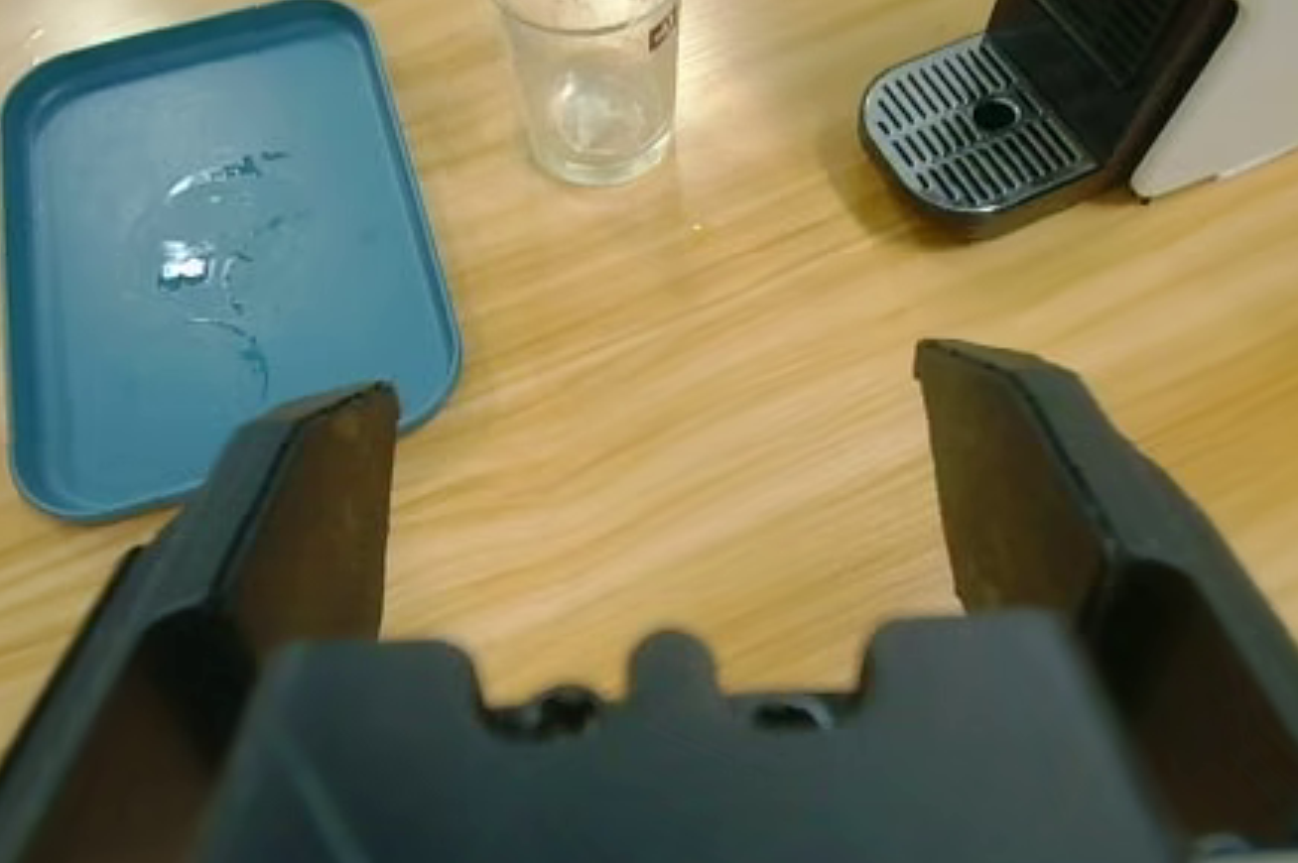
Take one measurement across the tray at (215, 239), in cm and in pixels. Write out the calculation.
Physical size: about 17.2 cm
Edge pixels: (7, 309), (417, 195)
Size in the image = sqrt((417 - 7)^2 + (309 - 195)^2) = 426 px
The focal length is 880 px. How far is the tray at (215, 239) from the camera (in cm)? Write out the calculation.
Distance from the camera = focal length * physical size / size in the image = 880 * 17.2 / 426 = 35.5 cm
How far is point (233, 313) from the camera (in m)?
0.362
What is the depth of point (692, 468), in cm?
33.4
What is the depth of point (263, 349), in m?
0.355
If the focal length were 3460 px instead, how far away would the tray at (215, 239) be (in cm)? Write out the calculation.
Distance from the camera = focal length * physical size / size in the image = 3460 * 17.2 / 426 = 139.7 cm
